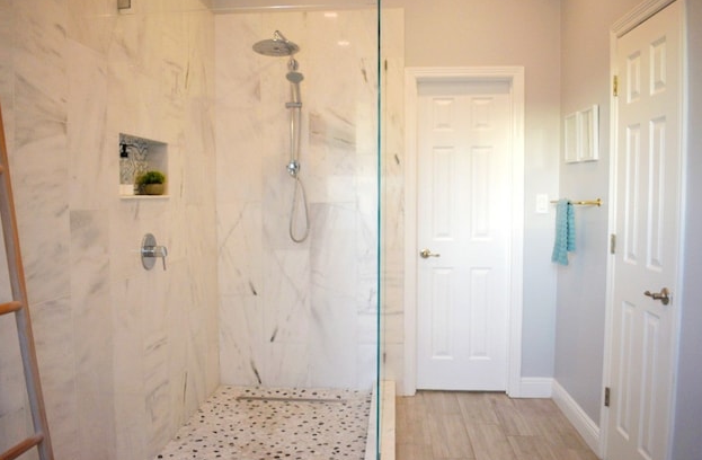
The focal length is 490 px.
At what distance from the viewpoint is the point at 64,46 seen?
167 cm

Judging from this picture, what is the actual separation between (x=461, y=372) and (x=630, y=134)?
1861 mm

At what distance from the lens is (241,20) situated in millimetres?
2875

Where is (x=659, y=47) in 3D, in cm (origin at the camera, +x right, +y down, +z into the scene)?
(126, -74, 200)

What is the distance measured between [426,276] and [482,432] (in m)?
1.02

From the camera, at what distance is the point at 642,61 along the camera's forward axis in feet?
7.01

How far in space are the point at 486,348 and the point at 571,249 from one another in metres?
0.92

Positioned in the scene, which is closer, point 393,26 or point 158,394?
point 158,394

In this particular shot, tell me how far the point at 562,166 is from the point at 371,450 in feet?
6.71

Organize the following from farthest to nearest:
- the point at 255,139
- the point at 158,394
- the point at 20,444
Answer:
the point at 255,139 > the point at 158,394 > the point at 20,444

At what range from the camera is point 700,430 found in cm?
173

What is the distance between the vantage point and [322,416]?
265cm

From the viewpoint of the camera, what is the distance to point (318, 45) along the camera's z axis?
9.44ft

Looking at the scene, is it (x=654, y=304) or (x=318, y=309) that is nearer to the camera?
(x=654, y=304)

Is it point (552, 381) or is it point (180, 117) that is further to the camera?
point (552, 381)

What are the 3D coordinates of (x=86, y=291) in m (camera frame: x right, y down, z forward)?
(-0.96, 0.22, 1.79)

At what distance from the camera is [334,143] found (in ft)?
9.58

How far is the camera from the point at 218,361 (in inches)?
117

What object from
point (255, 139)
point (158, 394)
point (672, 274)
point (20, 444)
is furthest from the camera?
point (255, 139)

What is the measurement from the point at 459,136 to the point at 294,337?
5.52 ft

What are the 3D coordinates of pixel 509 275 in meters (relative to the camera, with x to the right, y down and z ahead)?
(1.05, 0.30, 3.22)

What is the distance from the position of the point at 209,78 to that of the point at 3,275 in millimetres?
1748

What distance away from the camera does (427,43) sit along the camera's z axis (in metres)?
3.13
